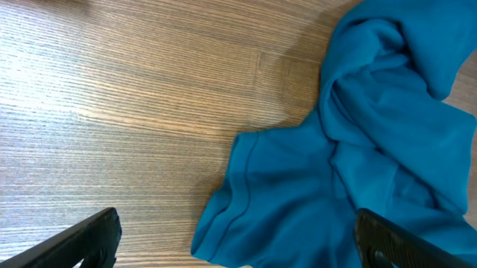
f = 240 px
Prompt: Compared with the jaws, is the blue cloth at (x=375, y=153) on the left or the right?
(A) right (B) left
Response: A

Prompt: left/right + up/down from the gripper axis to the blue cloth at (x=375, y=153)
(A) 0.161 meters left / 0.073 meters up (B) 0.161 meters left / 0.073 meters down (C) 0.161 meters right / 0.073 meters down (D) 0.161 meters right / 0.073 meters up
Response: C

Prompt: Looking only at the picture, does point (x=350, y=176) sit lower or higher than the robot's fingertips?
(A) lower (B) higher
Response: B

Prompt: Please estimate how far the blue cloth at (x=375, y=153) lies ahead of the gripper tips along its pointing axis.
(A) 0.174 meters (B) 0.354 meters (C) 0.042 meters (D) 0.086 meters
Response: A

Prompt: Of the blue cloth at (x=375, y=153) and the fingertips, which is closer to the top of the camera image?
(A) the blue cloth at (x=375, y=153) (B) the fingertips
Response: A

